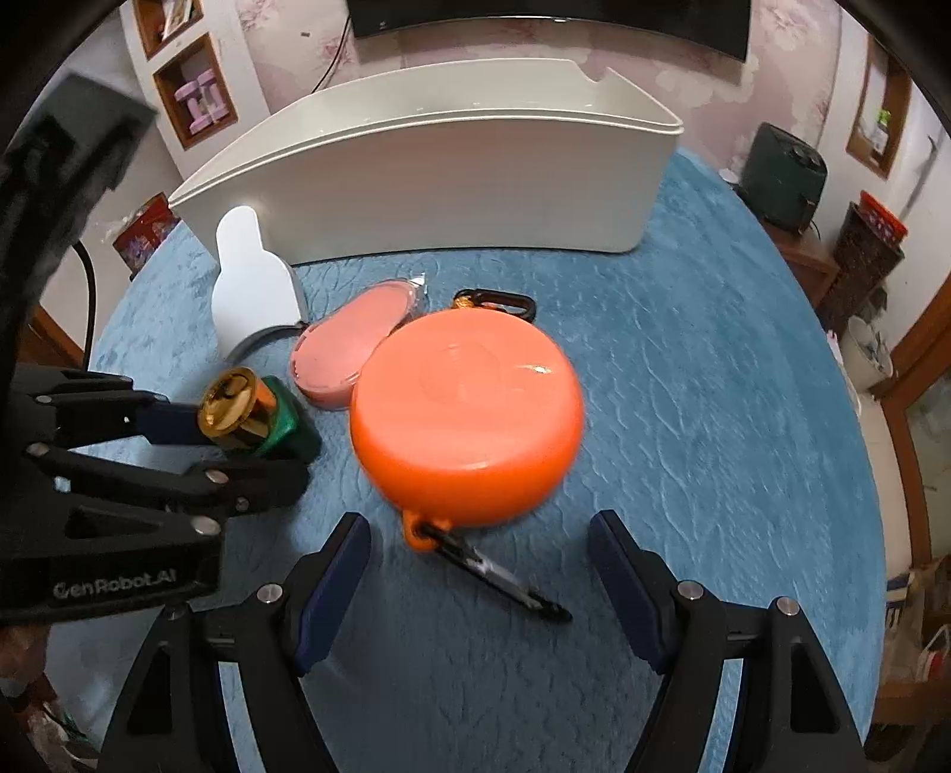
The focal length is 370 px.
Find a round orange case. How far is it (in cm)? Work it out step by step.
Location: (467, 414)
Edges: (358, 458), (576, 376)
Span in pixels = √((576 − 358)² + (458 − 376)²) = 233 px
True span ≈ 6.8 cm
Distance = focal length × true span / span in pixels = 370 × 6.8 / 233 = 10.8 cm
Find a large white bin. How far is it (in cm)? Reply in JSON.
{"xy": [483, 151], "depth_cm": 13.1}
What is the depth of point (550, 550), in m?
0.12
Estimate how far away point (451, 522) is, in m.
0.10
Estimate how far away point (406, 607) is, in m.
0.11
